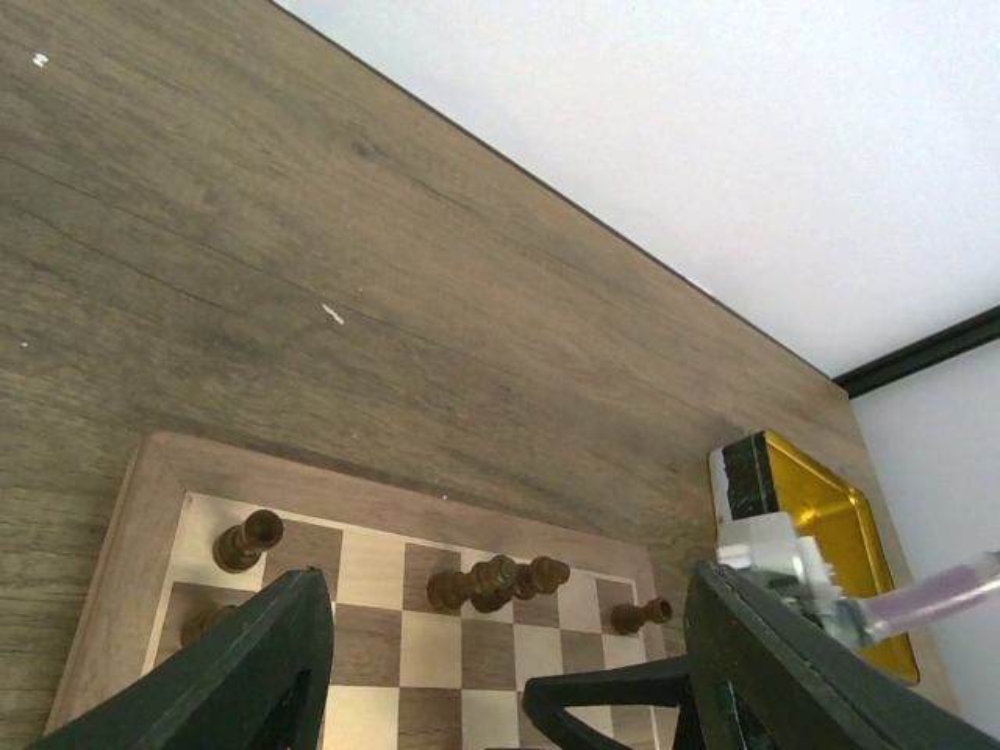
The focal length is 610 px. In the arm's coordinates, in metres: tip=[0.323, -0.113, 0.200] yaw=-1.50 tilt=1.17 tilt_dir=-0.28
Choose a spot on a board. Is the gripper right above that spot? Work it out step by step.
Board: at (422, 678)
Going straight down, the gripper lands at: (177, 718)
Offset right in the image ≈ 0.084 m
Offset up in the image ≈ 0.018 m
Image right, in the arm's axes = (cos(yaw), sin(yaw)) = (cos(-1.50), sin(-1.50)) = (0.071, -0.997)
Image up, in the arm's axes = (-sin(yaw), cos(yaw)) = (0.997, 0.071)
Move = offset right × image right + offset up × image up = 0.084 × (0.071, -0.997) + 0.018 × (0.997, 0.071) = (0.024, -0.082) m
New position = tip + move = (0.323, -0.113) + (0.024, -0.082) = (0.347, -0.195) m
Distance to move = √(0.024² + (-0.082)²) = 0.085 m
Lined up (within 0.02 m)? 0.085 ≥ 0.02, so no
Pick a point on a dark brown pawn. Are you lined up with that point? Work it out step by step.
Dark brown pawn: at (241, 546)
Going straight down, the gripper lands at: (177, 718)
Offset right in the image ≈ -0.006 m (measured in the arm's xy plane; from this camera angle, the point appears right of the landing spot)
Offset up in the image ≈ 0.049 m
Image right, in the arm's axes = (cos(yaw), sin(yaw)) = (cos(-1.50), sin(-1.50)) = (0.071, -0.997)
Image up, in the arm's axes = (-sin(yaw), cos(yaw)) = (0.997, 0.071)
Move = offset right × image right + offset up × image up = -0.006 × (0.071, -0.997) + 0.049 × (0.997, 0.071) = (0.048, 0.009) m
New position = tip + move = (0.323, -0.113) + (0.048, 0.009) = (0.371, -0.104) m
Distance to move = √(0.048² + 0.009²) = 0.049 m
Lined up (within 0.02 m)? 0.049 ≥ 0.02, so no
